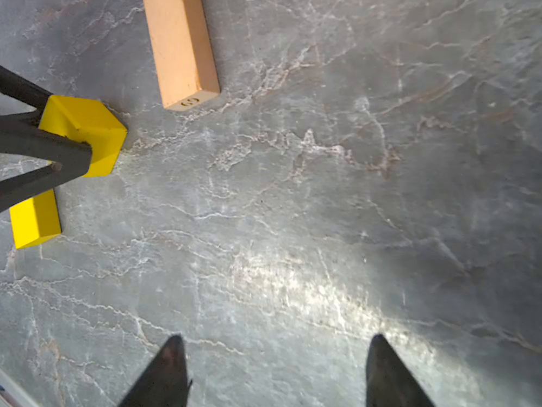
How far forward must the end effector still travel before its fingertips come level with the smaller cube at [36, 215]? About 12.2 cm
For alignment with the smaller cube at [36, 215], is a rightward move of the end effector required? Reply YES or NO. NO
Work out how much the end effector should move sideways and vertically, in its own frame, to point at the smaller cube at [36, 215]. 14.8 cm left, 4.7 cm down
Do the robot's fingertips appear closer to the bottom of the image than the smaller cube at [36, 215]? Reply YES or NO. YES
